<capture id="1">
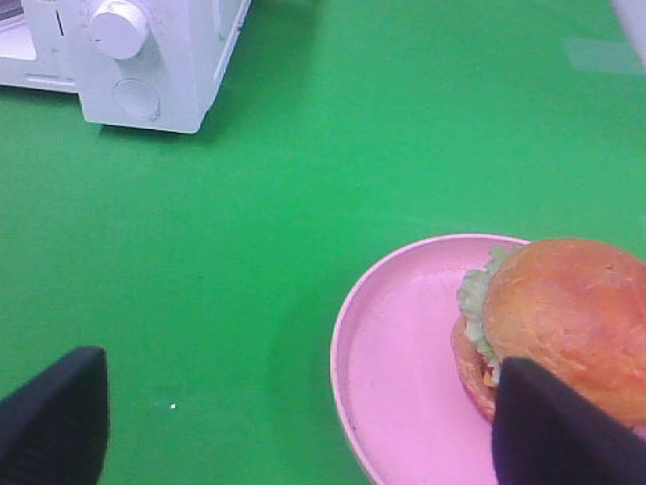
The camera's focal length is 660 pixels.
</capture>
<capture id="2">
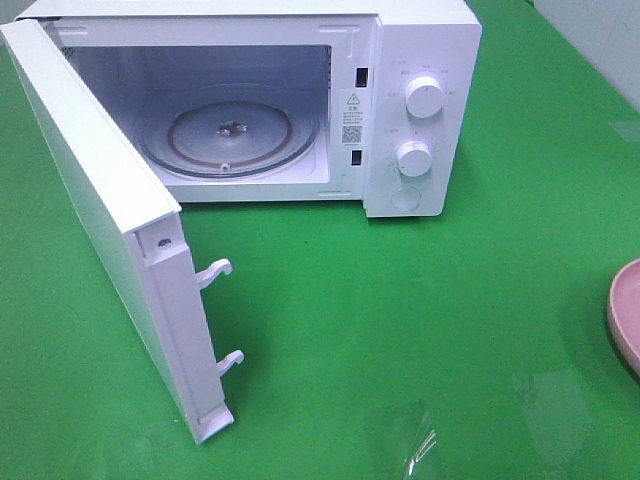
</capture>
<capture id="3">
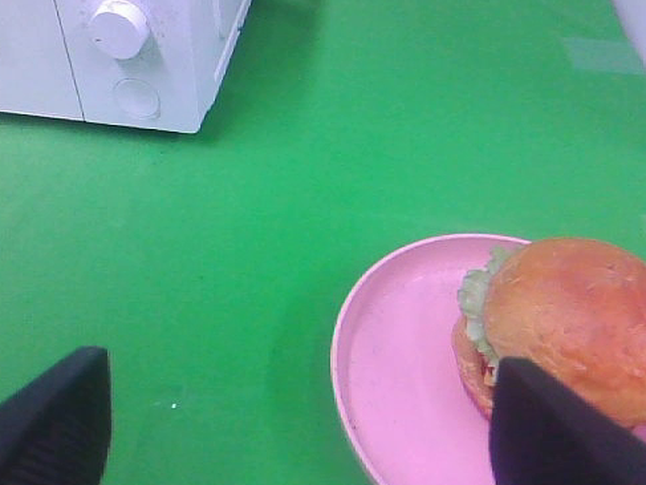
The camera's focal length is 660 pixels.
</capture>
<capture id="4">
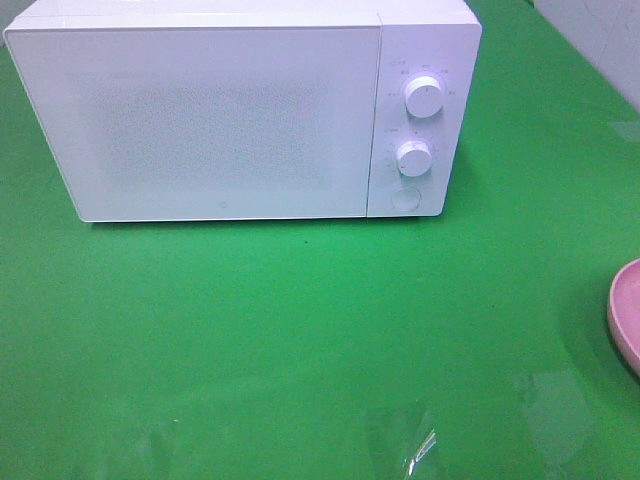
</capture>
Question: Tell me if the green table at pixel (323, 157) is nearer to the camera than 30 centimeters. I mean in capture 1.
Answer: no

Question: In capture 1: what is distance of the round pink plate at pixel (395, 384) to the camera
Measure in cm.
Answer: ~38.9 centimeters

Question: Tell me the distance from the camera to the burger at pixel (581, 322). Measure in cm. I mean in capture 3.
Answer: ~31.7 centimeters

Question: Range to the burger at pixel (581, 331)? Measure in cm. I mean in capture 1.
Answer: ~31.6 centimeters

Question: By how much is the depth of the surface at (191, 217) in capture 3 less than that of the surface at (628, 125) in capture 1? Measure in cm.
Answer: 9.3 centimeters

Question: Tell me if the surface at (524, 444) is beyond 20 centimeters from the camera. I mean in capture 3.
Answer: no

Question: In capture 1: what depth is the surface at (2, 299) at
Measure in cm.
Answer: ~41.5 centimeters

